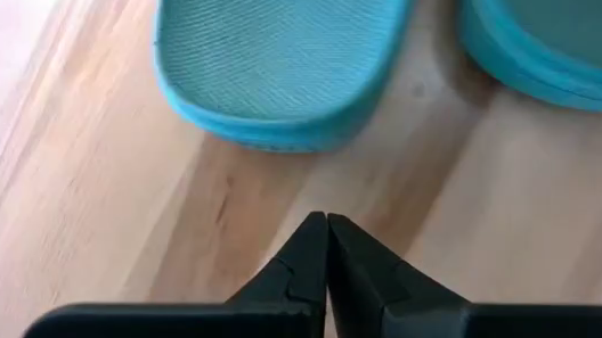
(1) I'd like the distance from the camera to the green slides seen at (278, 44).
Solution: Approximately 12 centimeters
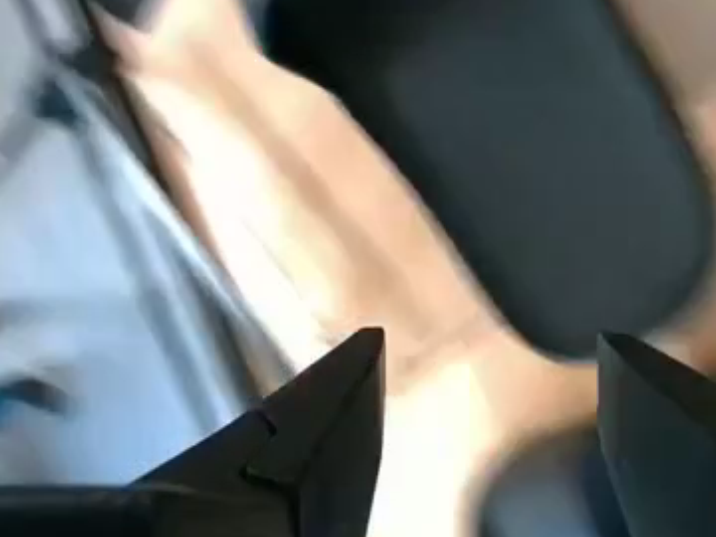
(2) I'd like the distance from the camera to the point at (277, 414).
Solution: Approximately 7 centimeters
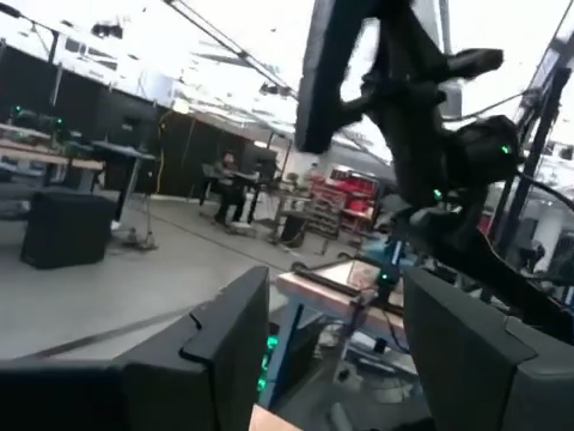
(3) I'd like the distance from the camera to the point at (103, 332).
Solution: Approximately 251 centimeters
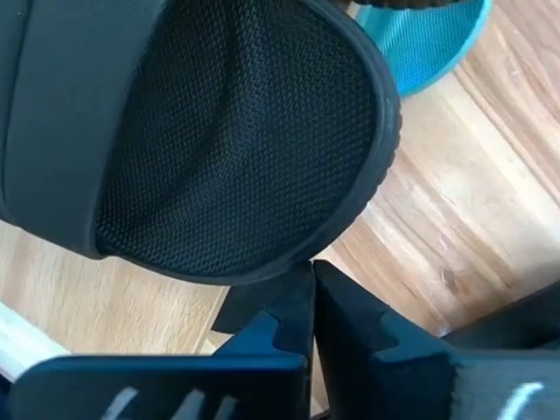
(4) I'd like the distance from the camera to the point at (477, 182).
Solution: Approximately 24 centimeters
